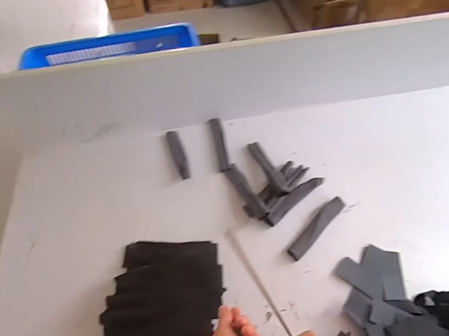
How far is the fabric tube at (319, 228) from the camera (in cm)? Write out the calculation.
Edges: (341, 198), (291, 256)
Actual size ~ 17.5 cm
Size in the image = sqrt((341 - 291)**2 + (256 - 198)**2) = 77 px
Focal length ~ 300 px
Distance = focal length * actual size / size in the image = 300 * 17.5 / 77 = 68.2 cm
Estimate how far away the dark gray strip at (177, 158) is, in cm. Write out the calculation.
Edges: (170, 131), (186, 179)
Actual size ~ 13.7 cm
Size in the image = sqrt((186 - 170)**2 + (179 - 131)**2) = 51 px
Distance = focal length * actual size / size in the image = 300 * 13.7 / 51 = 80.6 cm
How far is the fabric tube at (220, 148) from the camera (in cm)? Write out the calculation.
Edges: (213, 118), (225, 170)
Actual size ~ 15.1 cm
Size in the image = sqrt((225 - 213)**2 + (170 - 118)**2) = 53 px
Distance = focal length * actual size / size in the image = 300 * 15.1 / 53 = 85.5 cm
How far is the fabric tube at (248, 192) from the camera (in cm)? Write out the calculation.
Edges: (227, 168), (263, 217)
Actual size ~ 15.2 cm
Size in the image = sqrt((263 - 227)**2 + (217 - 168)**2) = 61 px
Distance = focal length * actual size / size in the image = 300 * 15.2 / 61 = 74.8 cm
